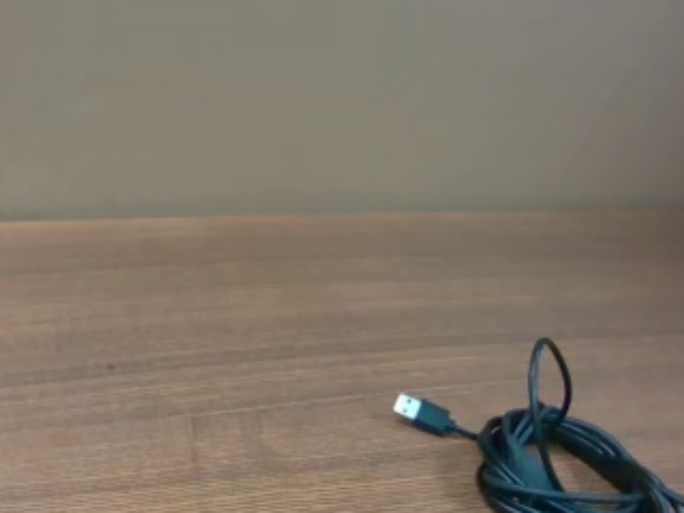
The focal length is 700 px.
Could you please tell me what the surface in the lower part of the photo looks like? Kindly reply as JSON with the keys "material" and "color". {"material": "wood or wood-look", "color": "brown"}
Camera distance of point x=507, y=174? Roughly is fine. 74cm
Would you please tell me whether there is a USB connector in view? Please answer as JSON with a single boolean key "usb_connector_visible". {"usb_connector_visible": true}
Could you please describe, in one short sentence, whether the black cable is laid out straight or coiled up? The black cable is coiled up in a loose bundle.
Could you check which is nearer to the camera, the plain beige wall at x=184, y=65 or point x=169, y=387? point x=169, y=387
Please identify which of point x=249, y=362 and point x=417, y=193 is nearest the camera. point x=249, y=362
